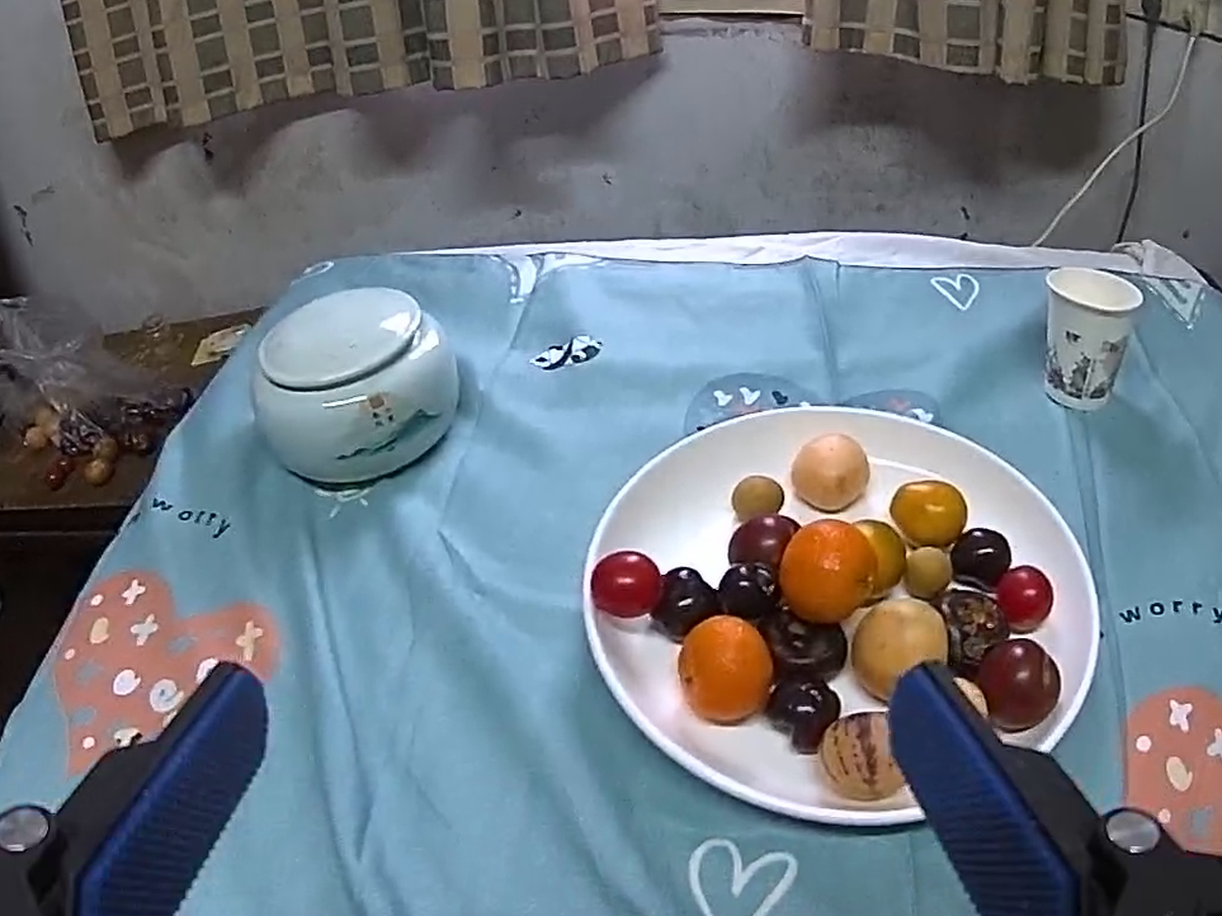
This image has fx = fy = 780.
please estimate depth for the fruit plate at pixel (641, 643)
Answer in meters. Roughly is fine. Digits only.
0.36
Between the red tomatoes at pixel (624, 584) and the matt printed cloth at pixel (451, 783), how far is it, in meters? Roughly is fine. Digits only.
0.12
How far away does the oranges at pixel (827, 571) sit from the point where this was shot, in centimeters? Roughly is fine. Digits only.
32
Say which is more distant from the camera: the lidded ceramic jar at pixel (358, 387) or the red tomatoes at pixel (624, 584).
lidded ceramic jar
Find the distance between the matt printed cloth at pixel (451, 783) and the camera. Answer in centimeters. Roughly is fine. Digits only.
32
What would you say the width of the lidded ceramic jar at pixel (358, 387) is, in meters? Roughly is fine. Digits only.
0.13
